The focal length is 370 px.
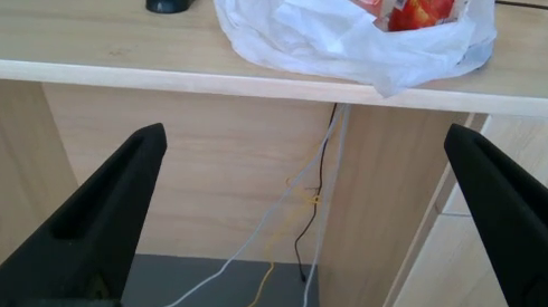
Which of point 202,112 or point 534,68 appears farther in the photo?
point 202,112

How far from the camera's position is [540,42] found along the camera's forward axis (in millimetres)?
420

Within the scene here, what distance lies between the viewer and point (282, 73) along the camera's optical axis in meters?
0.323

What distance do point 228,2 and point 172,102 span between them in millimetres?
512

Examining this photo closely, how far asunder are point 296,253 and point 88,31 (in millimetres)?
932

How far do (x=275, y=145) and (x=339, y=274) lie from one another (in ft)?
1.114

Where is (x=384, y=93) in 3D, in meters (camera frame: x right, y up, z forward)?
(0.076, 0.042, 0.251)

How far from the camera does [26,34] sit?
0.368 meters

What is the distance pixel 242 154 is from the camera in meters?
0.933

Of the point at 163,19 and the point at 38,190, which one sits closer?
the point at 163,19

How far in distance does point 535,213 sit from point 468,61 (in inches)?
11.15

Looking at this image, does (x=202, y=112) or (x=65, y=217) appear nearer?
(x=65, y=217)

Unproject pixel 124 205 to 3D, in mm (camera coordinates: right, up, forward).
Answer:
(-39, -14, 96)

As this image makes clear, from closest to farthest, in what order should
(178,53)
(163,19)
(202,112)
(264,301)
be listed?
(178,53), (163,19), (202,112), (264,301)

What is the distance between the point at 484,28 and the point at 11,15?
508 mm

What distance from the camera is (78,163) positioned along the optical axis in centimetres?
98.7

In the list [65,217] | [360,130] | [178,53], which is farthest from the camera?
[360,130]

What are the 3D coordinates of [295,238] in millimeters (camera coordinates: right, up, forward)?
(64, -256, 1104)

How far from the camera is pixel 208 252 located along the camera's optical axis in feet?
3.980

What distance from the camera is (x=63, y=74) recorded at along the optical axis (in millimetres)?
329

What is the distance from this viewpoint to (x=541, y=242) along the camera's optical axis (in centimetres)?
8.1

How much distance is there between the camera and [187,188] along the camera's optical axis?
102.7 cm

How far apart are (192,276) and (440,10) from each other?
3.445 ft
